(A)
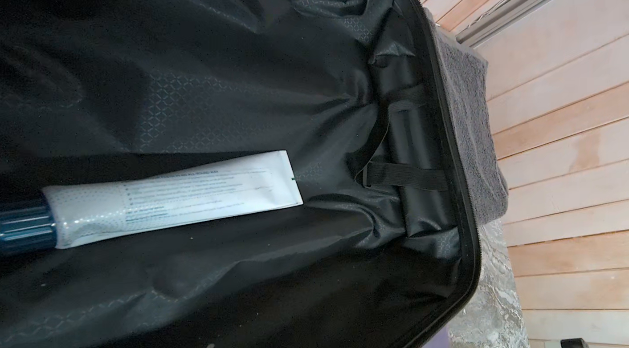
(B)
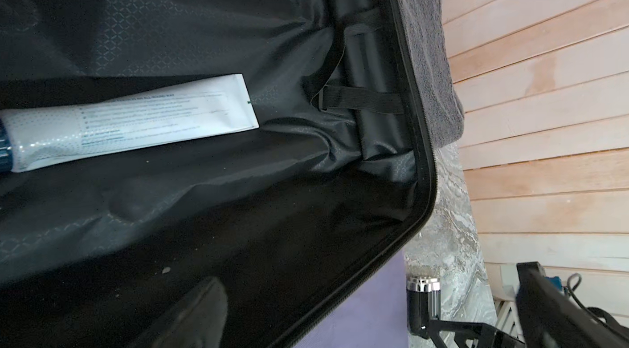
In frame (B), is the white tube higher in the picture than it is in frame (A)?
yes
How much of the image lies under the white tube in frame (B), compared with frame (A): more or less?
more
